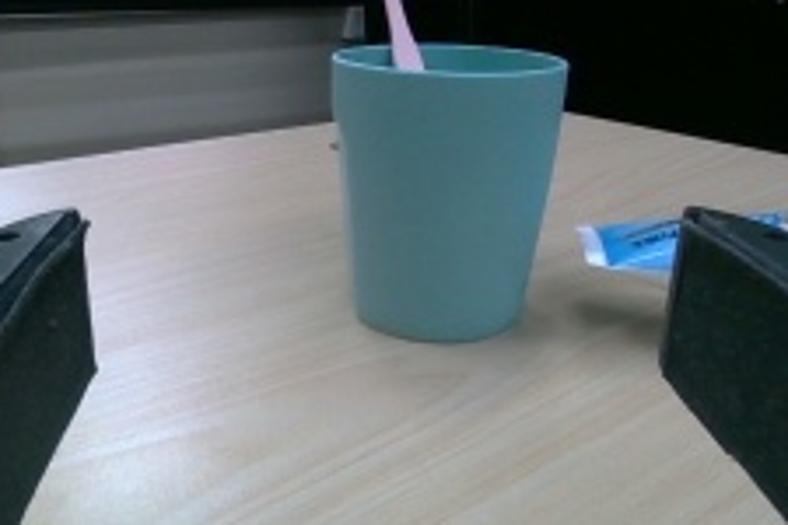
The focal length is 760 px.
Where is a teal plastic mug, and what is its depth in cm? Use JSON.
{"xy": [446, 127], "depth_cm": 24.9}
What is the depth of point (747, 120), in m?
1.027
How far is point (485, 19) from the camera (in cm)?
153.7
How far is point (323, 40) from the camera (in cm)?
179.8
